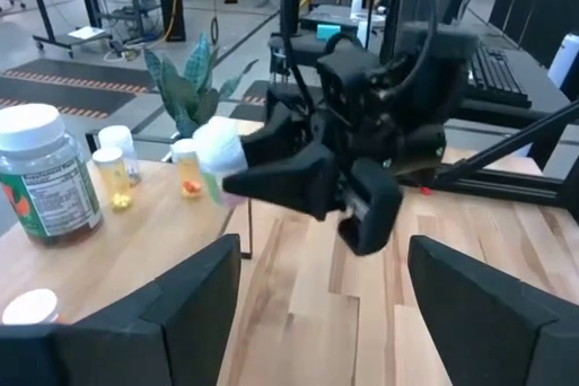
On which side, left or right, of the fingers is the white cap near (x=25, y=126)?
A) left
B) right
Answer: A
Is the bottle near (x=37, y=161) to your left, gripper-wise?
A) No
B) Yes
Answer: B
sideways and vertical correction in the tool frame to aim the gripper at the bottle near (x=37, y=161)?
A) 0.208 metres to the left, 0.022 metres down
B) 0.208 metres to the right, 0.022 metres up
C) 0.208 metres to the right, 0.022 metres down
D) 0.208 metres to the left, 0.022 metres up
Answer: A
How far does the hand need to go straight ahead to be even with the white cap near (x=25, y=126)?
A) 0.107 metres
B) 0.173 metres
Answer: B
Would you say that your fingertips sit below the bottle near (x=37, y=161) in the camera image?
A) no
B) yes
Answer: B
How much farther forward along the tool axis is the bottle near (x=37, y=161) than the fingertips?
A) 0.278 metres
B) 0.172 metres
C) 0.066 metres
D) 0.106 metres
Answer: B
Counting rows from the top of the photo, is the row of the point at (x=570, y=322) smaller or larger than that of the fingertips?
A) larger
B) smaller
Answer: A
